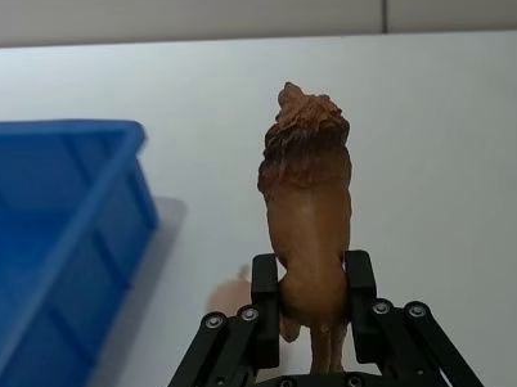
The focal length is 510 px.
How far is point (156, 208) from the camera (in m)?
0.351
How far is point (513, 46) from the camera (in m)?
0.463
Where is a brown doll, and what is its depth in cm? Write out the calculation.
Position in the image: (306, 176)
Edges: (304, 93), (304, 327)
Span in the image = 327 - 93 = 234 px
Physical span ≈ 7.3 cm
Distance = focal length × physical span / span in the image = 510 × 7.3 / 234 = 15.9 cm
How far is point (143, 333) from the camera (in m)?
0.275
